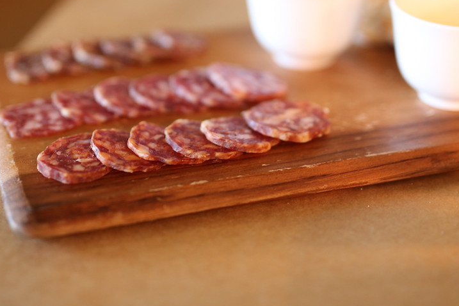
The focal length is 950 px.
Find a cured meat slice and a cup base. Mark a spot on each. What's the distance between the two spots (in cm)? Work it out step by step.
Cured meat slice: at (288, 120), depth ≈ 48.2 cm
Cup base: at (451, 103), depth ≈ 49.9 cm
Offset in the image plane ≈ 8.8 cm
Depth offset = 49.9 − 48.2 = 1.7 cm
Straight-line distance = √(offset in the image plane² + depth offset²) = √(8.8² + 1.7²) = 9.0 cm
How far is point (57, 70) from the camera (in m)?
0.546
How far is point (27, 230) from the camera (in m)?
0.420
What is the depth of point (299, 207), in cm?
44.7
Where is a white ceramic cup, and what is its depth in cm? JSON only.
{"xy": [458, 38], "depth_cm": 46.8}
